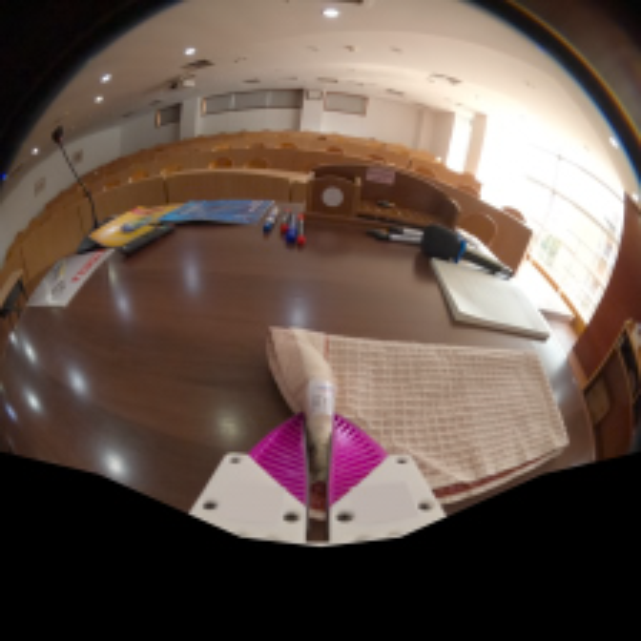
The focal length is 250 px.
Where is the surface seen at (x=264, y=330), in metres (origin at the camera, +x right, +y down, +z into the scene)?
(-0.065, 0.013, 0.286)

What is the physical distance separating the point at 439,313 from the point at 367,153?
385.6 centimetres

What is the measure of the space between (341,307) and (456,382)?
0.173 m

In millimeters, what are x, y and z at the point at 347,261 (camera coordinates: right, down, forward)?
(47, -100, 427)

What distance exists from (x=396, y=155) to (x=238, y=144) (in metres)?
2.723

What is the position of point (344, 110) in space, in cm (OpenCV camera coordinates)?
(63.3, -548.5, 477.4)

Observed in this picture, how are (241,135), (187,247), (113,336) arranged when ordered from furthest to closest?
(241,135), (187,247), (113,336)

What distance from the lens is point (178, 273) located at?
358 millimetres

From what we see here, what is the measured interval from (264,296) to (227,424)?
18.6cm

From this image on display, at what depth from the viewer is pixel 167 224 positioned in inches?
19.83

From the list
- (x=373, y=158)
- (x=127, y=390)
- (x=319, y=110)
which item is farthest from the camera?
(x=319, y=110)

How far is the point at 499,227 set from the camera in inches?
72.66

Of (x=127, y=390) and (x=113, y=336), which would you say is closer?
(x=127, y=390)

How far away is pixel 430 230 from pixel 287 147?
12.158ft

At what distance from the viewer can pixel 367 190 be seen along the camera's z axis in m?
0.605

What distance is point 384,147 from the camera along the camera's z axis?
3.941 meters

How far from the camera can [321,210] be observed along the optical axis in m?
0.562

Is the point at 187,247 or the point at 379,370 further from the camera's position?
the point at 187,247

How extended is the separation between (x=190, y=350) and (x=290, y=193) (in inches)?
70.69

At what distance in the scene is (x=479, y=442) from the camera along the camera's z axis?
17.9cm

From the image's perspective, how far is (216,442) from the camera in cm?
18.2

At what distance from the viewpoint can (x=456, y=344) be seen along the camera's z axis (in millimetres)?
298

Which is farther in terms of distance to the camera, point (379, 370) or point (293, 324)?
point (293, 324)
